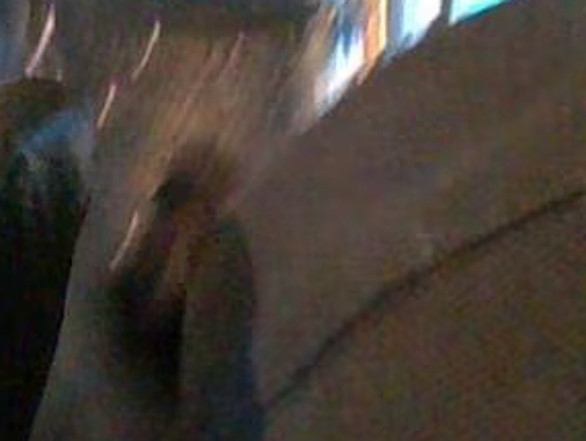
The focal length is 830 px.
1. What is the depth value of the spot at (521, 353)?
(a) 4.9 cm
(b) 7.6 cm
b
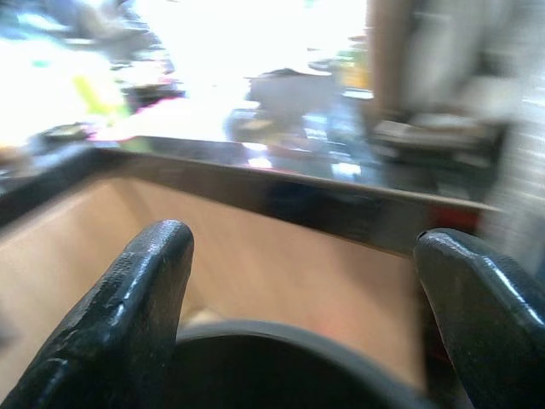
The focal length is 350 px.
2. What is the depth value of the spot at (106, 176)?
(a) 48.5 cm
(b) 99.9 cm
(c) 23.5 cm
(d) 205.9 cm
b
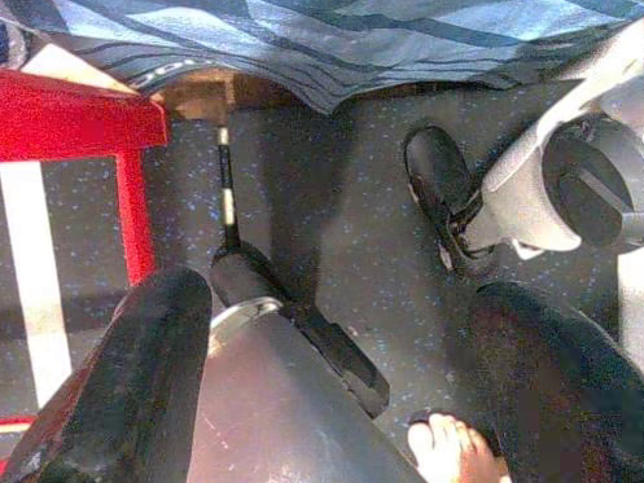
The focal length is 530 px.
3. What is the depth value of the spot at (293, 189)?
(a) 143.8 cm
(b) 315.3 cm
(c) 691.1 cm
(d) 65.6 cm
d
